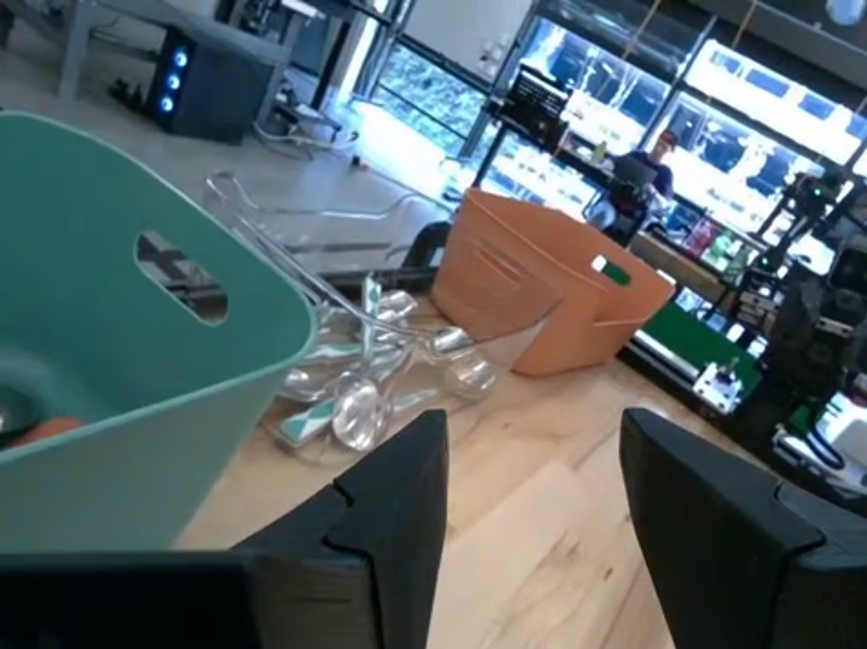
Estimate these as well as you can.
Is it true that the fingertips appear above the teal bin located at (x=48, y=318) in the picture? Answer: No
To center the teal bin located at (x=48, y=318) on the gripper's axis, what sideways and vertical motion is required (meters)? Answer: Left by 0.22 m / down by 0.03 m
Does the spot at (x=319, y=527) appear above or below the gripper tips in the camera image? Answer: Below
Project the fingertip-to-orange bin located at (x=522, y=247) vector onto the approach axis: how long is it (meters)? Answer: 0.42 m
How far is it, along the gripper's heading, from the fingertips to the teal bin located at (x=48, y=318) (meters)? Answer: 0.17 m
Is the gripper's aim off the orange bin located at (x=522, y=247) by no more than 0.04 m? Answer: No
